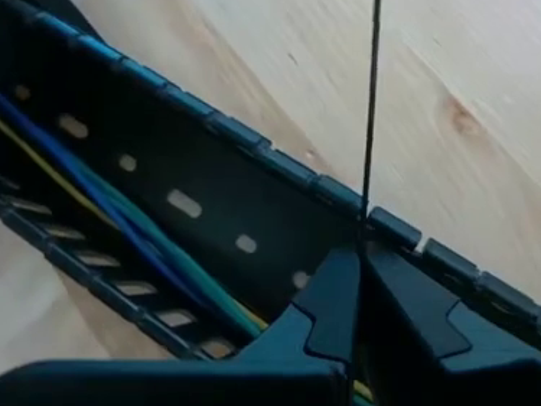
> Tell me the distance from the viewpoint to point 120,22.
17.6 cm
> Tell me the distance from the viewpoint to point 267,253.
14.1 cm
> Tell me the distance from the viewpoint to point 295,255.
13.8 cm
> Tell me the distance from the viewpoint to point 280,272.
14.0 cm
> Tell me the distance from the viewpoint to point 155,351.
15.4 cm
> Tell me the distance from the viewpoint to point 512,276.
13.4 cm
